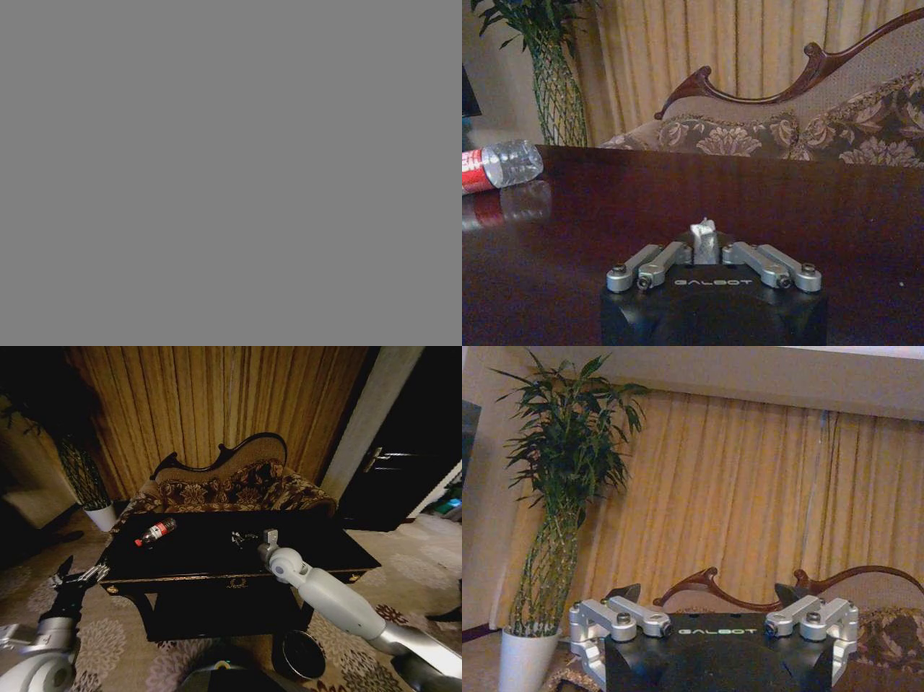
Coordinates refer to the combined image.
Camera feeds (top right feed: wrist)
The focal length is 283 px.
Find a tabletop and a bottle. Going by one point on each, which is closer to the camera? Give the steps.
Tabletop: at (606, 215), depth ≈ 32.2 cm
Bottle: at (499, 168), depth ≈ 39.3 cm
Comparison: 32.2 < 39.3
Closer to the camera: tabletop
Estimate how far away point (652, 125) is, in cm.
168.6
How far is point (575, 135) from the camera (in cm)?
208.5
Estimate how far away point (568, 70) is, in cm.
187.4
